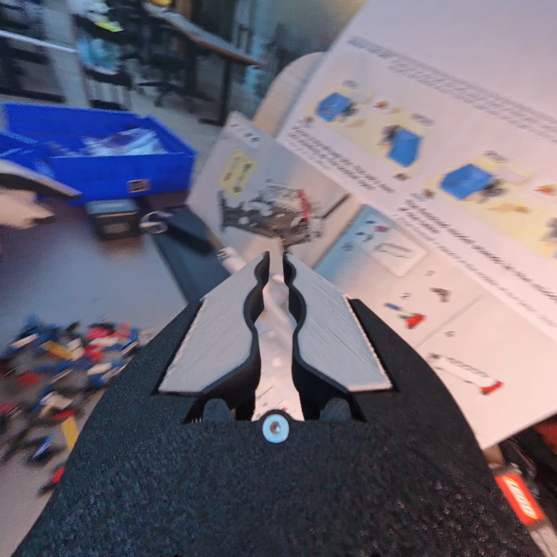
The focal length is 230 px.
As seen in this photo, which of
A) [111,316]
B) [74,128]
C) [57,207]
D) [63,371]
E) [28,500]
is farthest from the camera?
[74,128]

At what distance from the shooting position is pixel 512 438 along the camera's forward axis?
1.283 m

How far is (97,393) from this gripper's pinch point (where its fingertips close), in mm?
294

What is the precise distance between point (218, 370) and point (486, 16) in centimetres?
29.9

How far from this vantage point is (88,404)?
0.888 ft

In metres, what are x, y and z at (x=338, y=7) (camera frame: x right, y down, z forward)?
(0.866, -3.944, 3.396)

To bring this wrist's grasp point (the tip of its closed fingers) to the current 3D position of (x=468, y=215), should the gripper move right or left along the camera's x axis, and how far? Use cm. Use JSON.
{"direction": "right", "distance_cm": 14.1}

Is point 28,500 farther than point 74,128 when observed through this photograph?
No

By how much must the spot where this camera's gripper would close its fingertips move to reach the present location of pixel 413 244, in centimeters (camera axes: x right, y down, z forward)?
(10.3, -1.2, 2.4)

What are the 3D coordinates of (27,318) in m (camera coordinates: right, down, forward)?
(-0.331, 0.053, 0.308)

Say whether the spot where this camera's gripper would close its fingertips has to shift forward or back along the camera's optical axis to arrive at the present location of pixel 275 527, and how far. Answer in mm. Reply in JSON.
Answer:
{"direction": "back", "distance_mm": 114}

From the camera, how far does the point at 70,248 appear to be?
15.60 inches

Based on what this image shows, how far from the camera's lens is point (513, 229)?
0.162 meters

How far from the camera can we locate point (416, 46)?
7.49 inches

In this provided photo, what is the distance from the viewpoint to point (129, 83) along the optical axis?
6.281ft

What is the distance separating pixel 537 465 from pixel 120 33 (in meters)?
3.761

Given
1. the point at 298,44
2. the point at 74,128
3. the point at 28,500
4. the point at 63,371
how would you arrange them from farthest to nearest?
the point at 298,44, the point at 74,128, the point at 63,371, the point at 28,500

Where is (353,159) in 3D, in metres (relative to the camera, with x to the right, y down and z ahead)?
(0.067, -0.107, 0.211)

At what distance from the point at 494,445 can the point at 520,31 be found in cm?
36.6

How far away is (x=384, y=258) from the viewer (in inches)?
7.34

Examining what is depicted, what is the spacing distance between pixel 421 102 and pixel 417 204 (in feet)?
0.267

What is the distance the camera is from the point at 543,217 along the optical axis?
0.508ft

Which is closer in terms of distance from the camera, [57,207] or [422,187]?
[422,187]

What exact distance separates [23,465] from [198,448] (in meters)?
0.325

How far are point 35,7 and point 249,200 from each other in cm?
400.7

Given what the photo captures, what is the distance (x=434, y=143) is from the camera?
0.183m

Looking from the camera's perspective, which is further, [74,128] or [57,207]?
[74,128]
